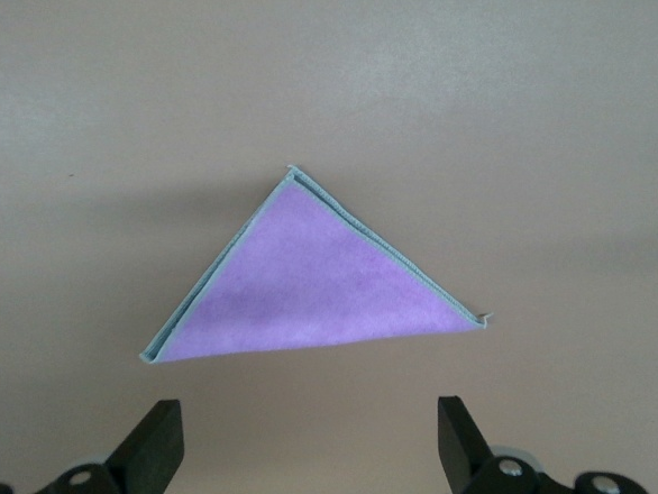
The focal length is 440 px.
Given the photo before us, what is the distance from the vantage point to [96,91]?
364 millimetres

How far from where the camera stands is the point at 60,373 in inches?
17.23

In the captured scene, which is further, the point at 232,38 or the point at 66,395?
the point at 66,395

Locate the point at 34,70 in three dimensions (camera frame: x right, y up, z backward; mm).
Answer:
(-243, 146, -361)

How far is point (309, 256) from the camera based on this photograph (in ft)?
1.306

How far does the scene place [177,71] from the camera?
358 mm

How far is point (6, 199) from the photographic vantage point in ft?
1.284

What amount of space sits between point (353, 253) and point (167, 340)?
7.79 inches

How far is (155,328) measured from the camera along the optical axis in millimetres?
422

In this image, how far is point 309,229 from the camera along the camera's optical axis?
39.0 cm

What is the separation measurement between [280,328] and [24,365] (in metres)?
0.260

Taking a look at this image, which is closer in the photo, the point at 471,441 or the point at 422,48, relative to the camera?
the point at 471,441

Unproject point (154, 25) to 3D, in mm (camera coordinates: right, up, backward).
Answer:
(-140, 178, -349)

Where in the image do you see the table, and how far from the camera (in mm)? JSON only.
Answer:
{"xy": [563, 108], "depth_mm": 357}

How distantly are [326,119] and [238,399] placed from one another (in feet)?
0.938

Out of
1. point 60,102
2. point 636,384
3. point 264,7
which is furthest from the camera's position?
point 636,384

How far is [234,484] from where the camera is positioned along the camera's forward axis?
47.0 centimetres

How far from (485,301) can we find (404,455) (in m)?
0.188
